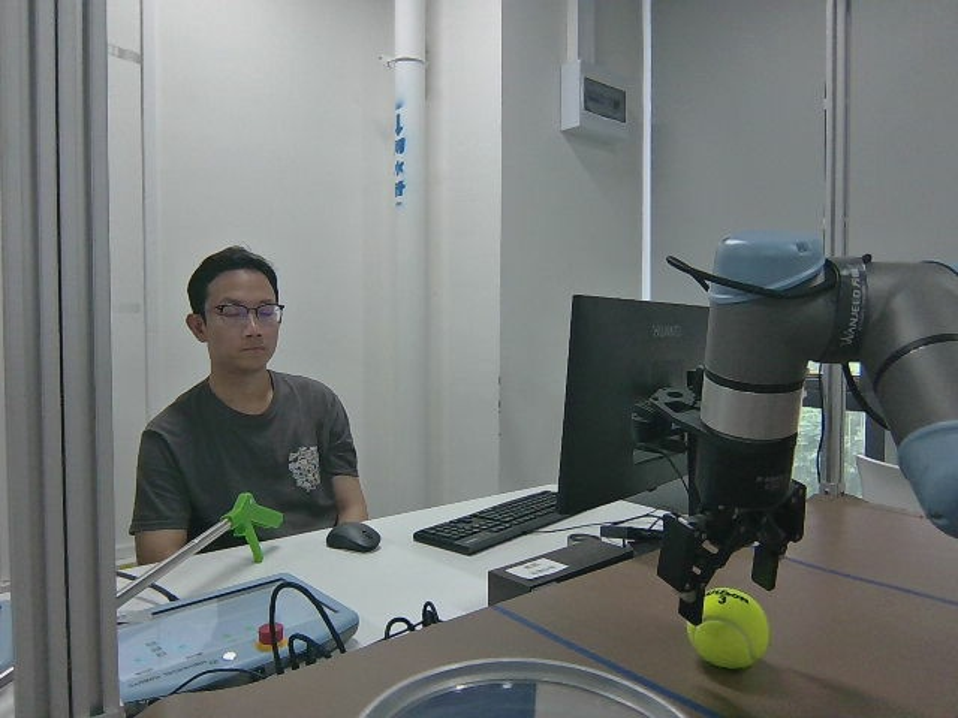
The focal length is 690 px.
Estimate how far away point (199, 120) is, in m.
2.35
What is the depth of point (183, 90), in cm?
231.5
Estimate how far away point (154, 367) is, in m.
2.28
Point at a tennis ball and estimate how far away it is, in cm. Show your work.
Location: (729, 639)
Endpoints: (710, 664), (750, 597)
Size in the image = √((750 − 710)² + (664 − 597)²) = 78 px
Actual size ≈ 6.8 cm
Distance = focal length × actual size / size in the image = 690 × 6.8 / 78 = 60.2 cm
